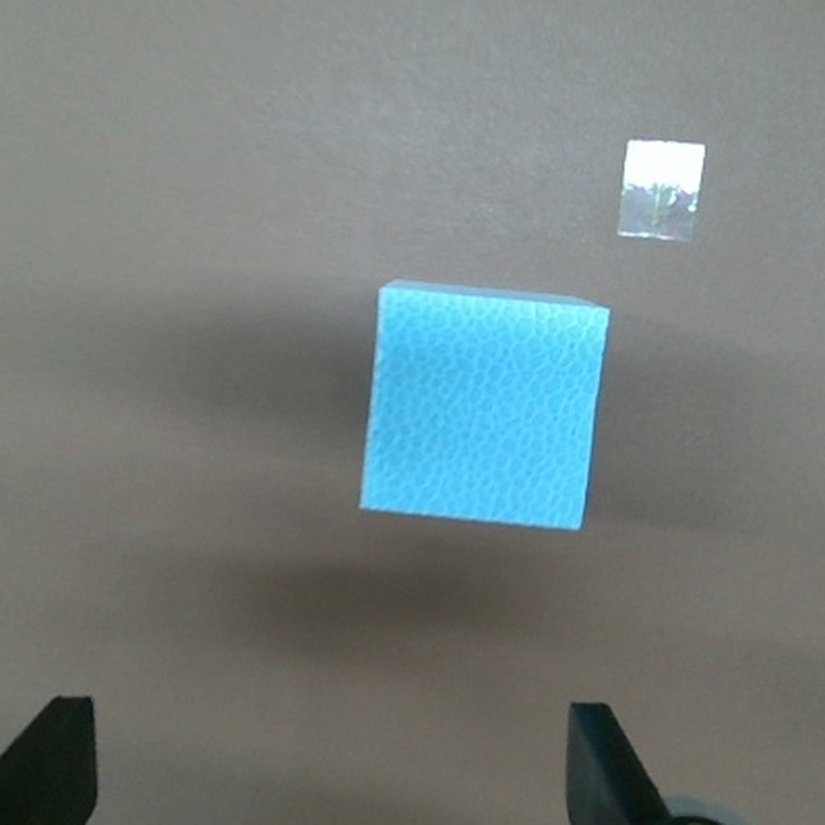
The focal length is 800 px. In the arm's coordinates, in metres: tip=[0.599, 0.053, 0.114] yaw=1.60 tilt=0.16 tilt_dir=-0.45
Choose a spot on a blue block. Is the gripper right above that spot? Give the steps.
Blue block: pixel (486, 375)
Going straight down, the gripper lands at: (381, 509)
Gap right in the picture ≈ 0.033 m
Gap up in the picture ≈ 0.060 m
Picture right, in the arm's axes = (cos(yaw), sin(yaw)) = (cos(1.60), sin(1.60)) = (-0.029, 1.000)
Picture up, in the arm's axes = (-sin(yaw), cos(yaw)) = (-1.000, -0.029)
Move = gap right * picture right + gap up * picture up = 0.033 * (-0.029, 1.000) + 0.060 * (-1.000, -0.029) = (-0.061, 0.031) m
Goal = tip + move = (0.599, 0.053) + (-0.061, 0.031) = (0.538, 0.084) m
Length of the move = sqrt((-0.061)^2 + 0.031^2) = 0.068 m
Lined up (within 0.02 m)? 0.068 >= 0.02, so no
